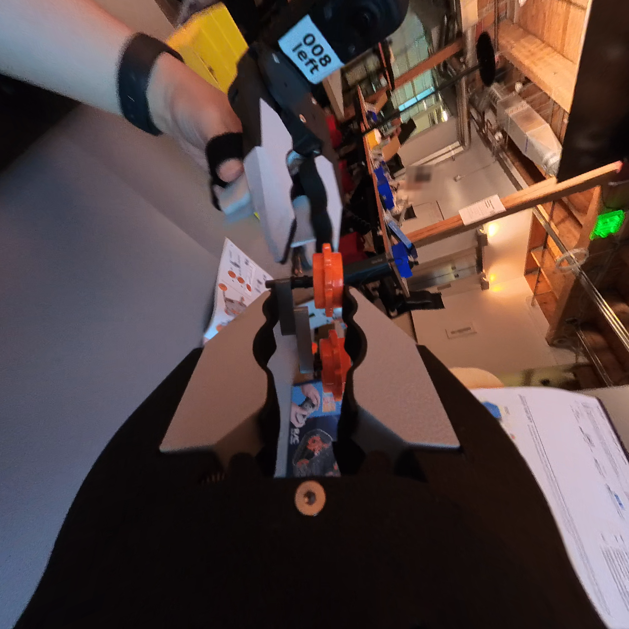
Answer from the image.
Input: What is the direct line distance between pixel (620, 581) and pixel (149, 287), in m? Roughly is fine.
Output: 0.68 meters.
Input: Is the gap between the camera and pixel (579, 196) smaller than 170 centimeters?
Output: No.
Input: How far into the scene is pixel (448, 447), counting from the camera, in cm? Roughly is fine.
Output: 6 centimeters.
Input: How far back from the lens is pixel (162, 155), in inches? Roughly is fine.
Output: 14 inches.
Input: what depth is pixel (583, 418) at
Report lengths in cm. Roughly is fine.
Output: 45 centimeters.
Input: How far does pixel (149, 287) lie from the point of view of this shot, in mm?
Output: 300 millimeters.
